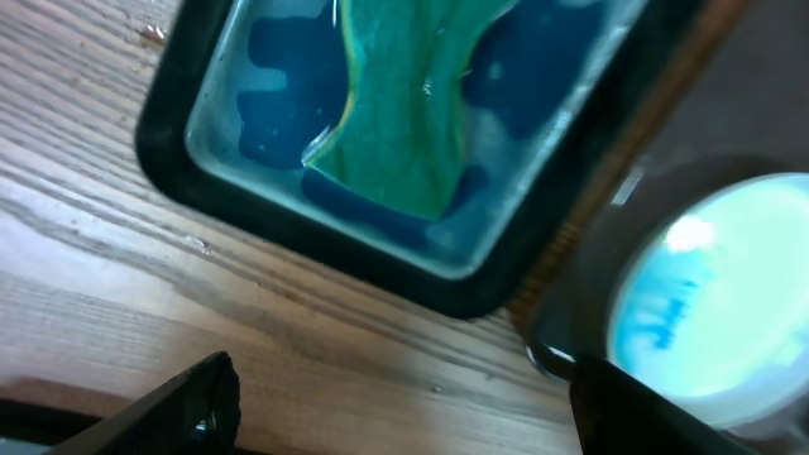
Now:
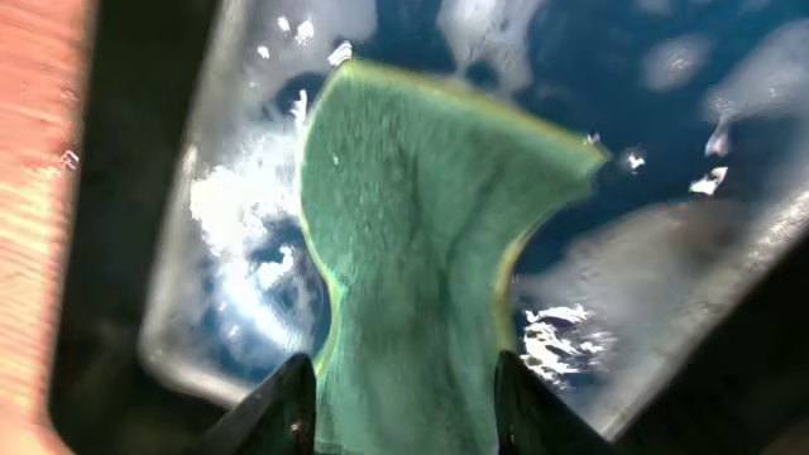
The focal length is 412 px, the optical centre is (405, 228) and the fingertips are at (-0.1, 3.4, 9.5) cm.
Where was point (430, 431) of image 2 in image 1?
[411, 163]
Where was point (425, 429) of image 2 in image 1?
[408, 161]
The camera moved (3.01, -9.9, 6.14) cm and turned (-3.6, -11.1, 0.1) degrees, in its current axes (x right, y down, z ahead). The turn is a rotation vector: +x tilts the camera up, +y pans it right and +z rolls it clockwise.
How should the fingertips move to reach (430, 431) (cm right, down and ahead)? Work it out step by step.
Same point in image 1: (411, 163)
Lens distortion: small
Corrected for the turn = (411, 163) rotated by (3.6, 11.1, -0.1) degrees = (493, 134)
Parallax in y = 134 - 431 = -297 px
Pixels from centre = 134 - 228 = -94 px
Depth = (focal length × move down - pixels from centre × move ahead) / parallax = (412 × (-9.9) - (-94) × 6.14) / (-297) = (-4078.8 - (-577.16)) / (-297) = -3501.64 / (-297) = 11.8 cm
Right of the camera = (x - centre x) × depth / focal length = (430 - 405) × 11.8 / 412 = 0.7 cm
Down from the camera = (y - centre y) × depth / focal length = (431 - 228) × 11.8 / 412 = 5.8 cm
Offset = (right, down, depth) - fingertips = (0.7, 5.8, 11.8) - (-0.1, 3.4, 9.5) = (0.8, 2.4, 2.3) cm
If I closed now, would that point be between the fingertips? no
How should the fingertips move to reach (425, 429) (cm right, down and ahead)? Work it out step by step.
Same point in image 1: (408, 161)
Lens distortion: small
Corrected for the turn = (408, 161) rotated by (3.6, 11.1, -0.1) degrees = (489, 132)
Parallax in y = 132 - 429 = -297 px
Pixels from centre = 132 - 228 = -96 px
Depth = (focal length × move down - pixels from centre × move ahead) / parallax = (412 × (-9.9) - (-96) × 6.14) / (-297) = (-4078.8 - (-589.44)) / (-297) = -3489.36 / (-297) = 11.7 cm
Right of the camera = (x - centre x) × depth / focal length = (425 - 405) × 11.7 / 412 = 0.6 cm
Down from the camera = (y - centre y) × depth / focal length = (429 - 228) × 11.7 / 412 = 5.7 cm
Offset = (right, down, depth) - fingertips = (0.6, 5.7, 11.7) - (-0.1, 3.4, 9.5) = (0.7, 2.3, 2.2) cm
If I closed now, would that point be between the fingertips? no
